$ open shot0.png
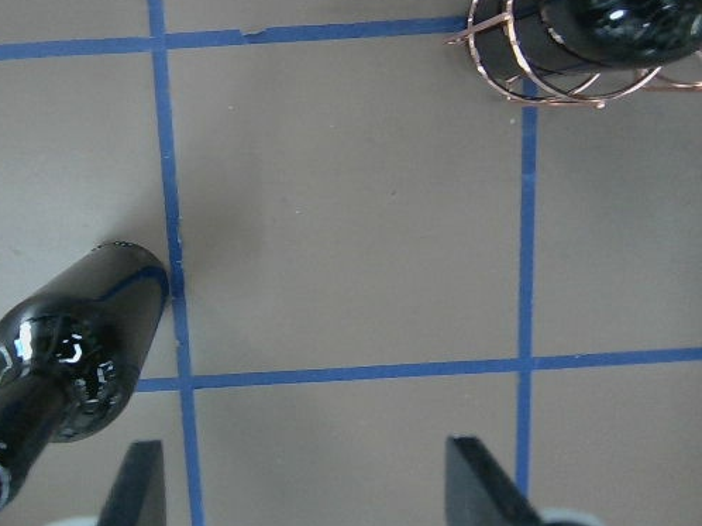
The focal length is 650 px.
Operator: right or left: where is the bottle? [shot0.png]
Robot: Left.
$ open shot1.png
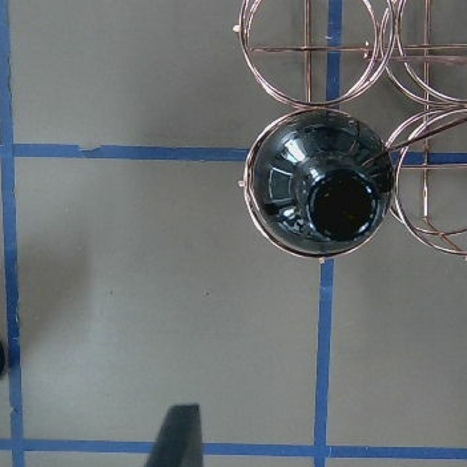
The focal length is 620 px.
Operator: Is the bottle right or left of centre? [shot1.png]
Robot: Right.
